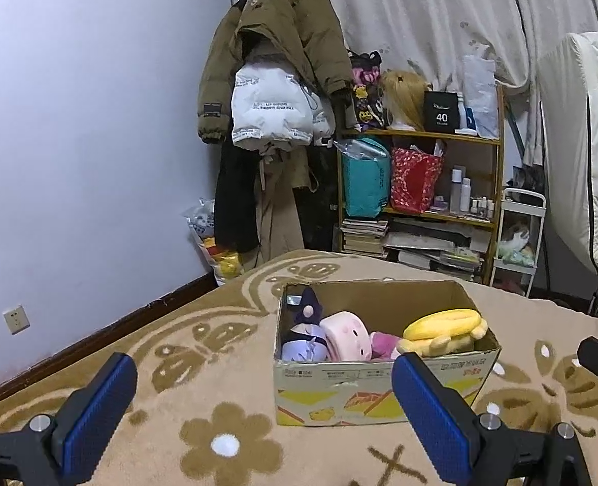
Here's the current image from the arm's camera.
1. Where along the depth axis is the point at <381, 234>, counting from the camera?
130.4 cm.
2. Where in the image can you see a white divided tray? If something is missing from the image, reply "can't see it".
can't see it
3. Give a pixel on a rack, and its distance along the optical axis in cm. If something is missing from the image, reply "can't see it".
<497, 188>, 104.3 cm
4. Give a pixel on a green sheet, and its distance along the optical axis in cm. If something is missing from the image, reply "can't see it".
can't see it
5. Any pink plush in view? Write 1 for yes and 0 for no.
1
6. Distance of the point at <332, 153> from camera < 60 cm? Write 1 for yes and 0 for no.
0
